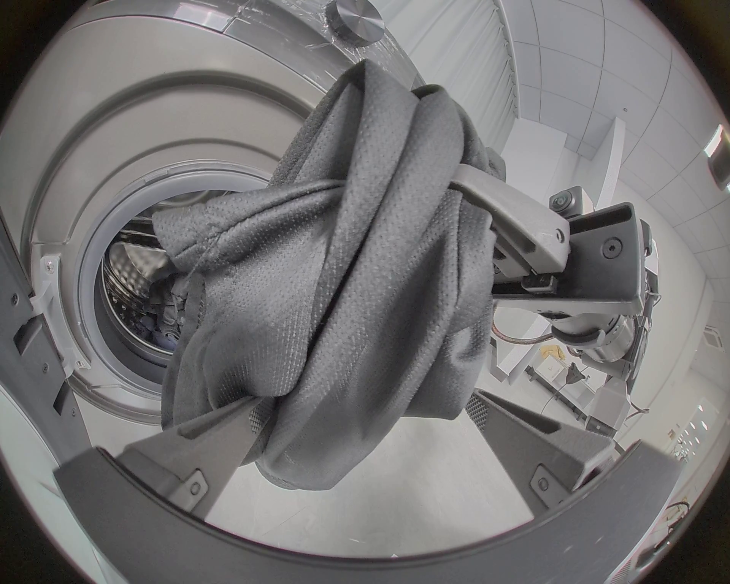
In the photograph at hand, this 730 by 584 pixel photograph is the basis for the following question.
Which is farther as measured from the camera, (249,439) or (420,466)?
(420,466)

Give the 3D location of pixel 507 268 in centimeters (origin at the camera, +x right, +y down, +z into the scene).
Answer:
(8.4, -1.3, 10.1)

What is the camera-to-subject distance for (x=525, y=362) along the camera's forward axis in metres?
1.373

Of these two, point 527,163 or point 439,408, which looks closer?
point 439,408

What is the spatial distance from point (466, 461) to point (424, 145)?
42.44 inches

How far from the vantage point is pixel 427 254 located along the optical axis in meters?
0.063

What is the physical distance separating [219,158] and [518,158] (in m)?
2.975

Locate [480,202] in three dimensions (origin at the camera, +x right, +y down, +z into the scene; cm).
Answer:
(5.0, -3.8, 7.3)

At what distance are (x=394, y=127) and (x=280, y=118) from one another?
0.154 metres

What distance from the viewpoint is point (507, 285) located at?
111mm

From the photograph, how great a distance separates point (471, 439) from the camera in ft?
2.513

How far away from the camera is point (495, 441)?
2.45 inches

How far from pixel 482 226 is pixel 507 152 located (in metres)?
2.979

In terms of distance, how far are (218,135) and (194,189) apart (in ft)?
0.155

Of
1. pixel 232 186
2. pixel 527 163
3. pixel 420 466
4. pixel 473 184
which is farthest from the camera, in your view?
pixel 527 163

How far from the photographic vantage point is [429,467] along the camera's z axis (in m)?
0.568

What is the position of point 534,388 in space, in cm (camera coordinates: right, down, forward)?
(186.9, 108.6, 161.4)

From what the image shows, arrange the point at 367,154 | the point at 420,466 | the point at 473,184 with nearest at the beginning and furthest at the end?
the point at 367,154 → the point at 473,184 → the point at 420,466

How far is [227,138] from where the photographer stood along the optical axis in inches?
4.50

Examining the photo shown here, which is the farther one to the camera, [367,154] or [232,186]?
[232,186]

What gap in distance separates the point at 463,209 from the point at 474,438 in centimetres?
118.6

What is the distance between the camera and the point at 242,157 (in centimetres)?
13.2

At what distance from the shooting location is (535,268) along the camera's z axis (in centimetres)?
8.3
